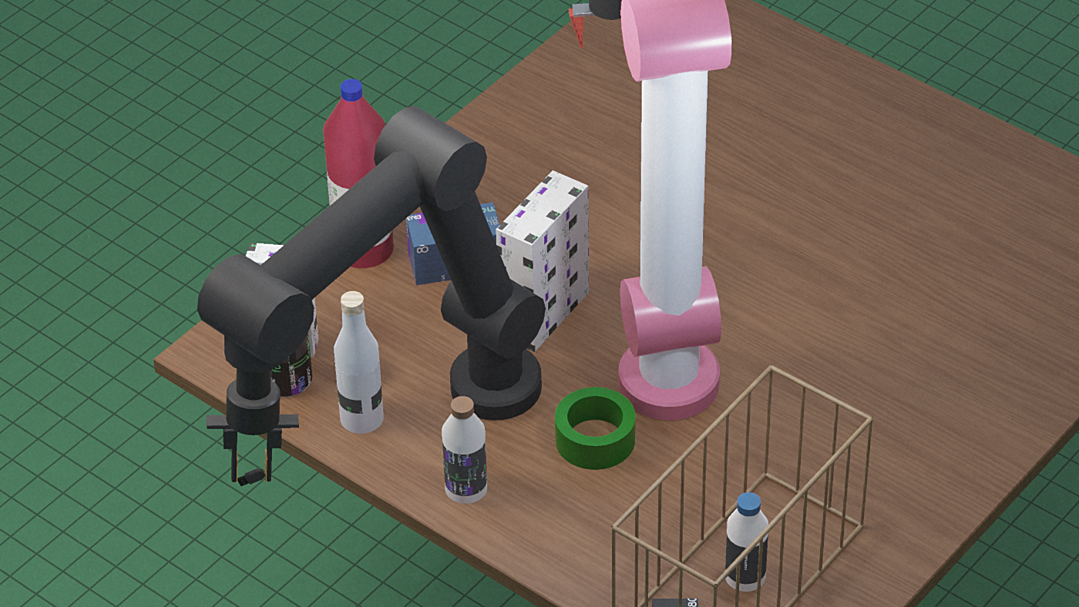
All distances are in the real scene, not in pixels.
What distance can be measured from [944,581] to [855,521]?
2.555ft

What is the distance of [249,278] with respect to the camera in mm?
3731

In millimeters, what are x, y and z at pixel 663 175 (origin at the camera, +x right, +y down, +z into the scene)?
(159, -165, 3969)

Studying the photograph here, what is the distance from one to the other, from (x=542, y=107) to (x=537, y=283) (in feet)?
1.744

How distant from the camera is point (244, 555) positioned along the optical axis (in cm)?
490.0

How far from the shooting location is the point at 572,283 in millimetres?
4368

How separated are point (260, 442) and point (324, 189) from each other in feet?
2.028

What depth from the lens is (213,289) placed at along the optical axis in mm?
3736

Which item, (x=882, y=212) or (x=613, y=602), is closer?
(x=613, y=602)

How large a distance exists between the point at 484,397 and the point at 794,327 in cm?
46.9

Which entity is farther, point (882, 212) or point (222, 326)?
point (882, 212)

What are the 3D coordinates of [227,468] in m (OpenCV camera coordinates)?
(-0.509, 0.270, 5.033)

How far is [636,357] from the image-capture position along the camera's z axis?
4289 millimetres

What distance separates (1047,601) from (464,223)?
1353 mm

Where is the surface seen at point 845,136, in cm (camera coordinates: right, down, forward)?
(46.4, -25.3, 466.3)

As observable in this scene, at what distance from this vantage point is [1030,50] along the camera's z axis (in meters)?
5.751

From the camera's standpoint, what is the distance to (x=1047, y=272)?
4448 millimetres

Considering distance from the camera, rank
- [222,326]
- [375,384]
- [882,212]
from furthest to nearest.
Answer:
[882,212]
[375,384]
[222,326]

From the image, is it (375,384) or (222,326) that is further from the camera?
(375,384)

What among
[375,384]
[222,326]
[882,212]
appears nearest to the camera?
[222,326]

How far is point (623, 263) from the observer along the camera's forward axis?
176.14 inches

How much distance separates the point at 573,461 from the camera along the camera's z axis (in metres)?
4.190

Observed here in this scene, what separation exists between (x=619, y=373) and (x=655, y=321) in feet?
0.517
